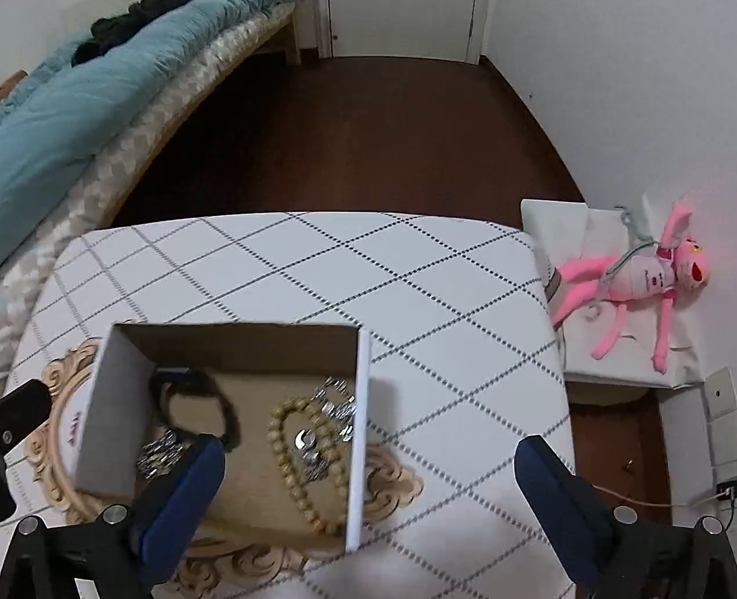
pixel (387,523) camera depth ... 19.5 cm
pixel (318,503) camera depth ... 20.1 cm
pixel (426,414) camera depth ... 23.7 cm
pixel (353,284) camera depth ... 29.7 cm
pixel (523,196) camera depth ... 105.0 cm
